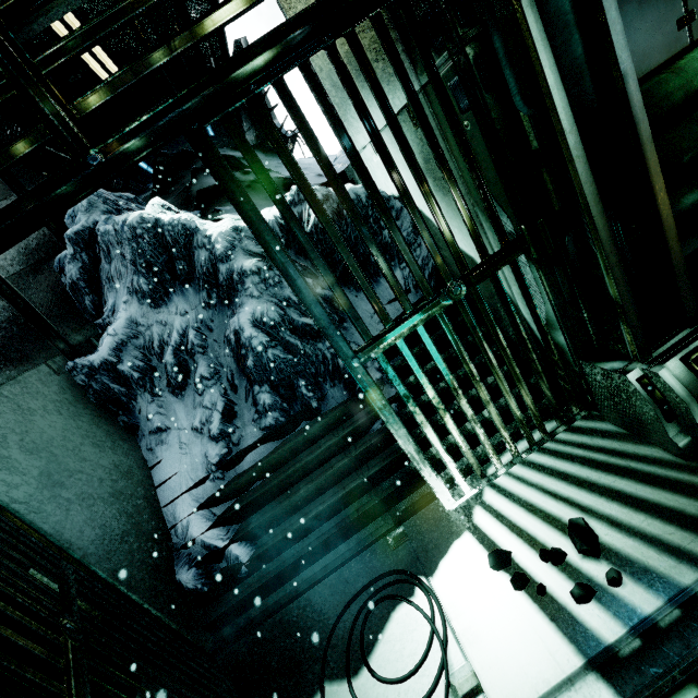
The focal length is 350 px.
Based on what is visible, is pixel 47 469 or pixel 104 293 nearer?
pixel 47 469

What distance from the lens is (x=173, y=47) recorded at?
5.09 feet

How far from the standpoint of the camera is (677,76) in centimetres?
213

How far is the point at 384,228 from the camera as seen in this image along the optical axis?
347cm

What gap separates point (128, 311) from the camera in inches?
142

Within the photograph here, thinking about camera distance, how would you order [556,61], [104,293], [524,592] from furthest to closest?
[104,293] → [524,592] → [556,61]

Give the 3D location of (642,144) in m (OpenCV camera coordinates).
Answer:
(1.48, -1.03, 1.76)

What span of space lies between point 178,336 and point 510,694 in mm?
3561

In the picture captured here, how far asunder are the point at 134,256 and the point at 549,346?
3.68 m

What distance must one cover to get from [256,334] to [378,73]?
217cm

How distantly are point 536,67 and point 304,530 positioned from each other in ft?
11.3

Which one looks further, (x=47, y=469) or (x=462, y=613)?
(x=47, y=469)

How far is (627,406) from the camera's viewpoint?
2.27 metres

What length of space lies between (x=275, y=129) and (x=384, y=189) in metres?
2.16

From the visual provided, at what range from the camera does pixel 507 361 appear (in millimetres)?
2404

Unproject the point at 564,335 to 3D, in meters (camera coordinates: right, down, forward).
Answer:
(1.51, -0.10, 2.45)

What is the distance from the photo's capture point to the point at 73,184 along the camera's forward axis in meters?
1.61

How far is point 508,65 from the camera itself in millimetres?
1647

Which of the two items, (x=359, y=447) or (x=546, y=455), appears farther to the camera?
(x=359, y=447)

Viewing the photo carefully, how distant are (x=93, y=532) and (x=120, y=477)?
61 centimetres

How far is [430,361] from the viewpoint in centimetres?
336

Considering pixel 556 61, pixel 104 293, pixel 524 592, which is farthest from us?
pixel 104 293

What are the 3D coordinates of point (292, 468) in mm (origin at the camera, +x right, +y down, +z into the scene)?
(-514, 1093, 3195)
